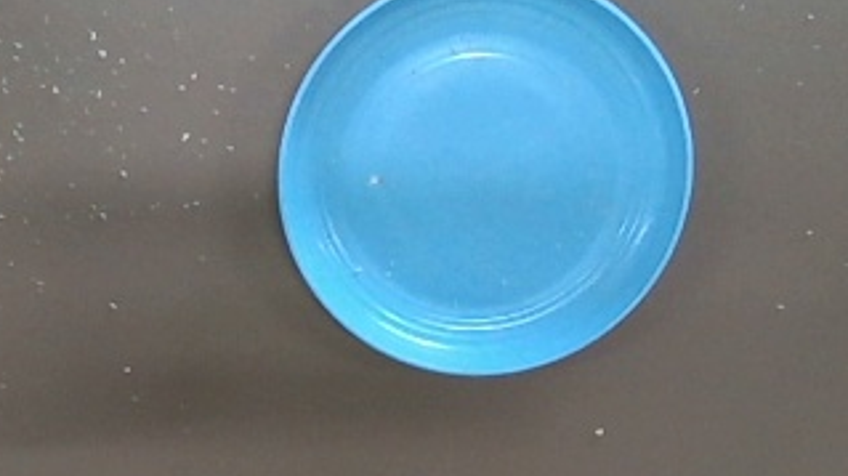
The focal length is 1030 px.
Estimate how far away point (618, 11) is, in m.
0.466
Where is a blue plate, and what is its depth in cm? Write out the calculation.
Location: (487, 166)
Opposite edges: (336, 321), (633, 24)
Apparent size = sqrt((633 - 336)**2 + (321 - 24)**2) = 420 px
True size ~ 19.8 cm
Depth = focal length * true size / apparent size = 1030 * 19.8 / 420 = 48.6 cm
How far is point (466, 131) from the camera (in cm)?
50.2
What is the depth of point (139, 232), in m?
0.527
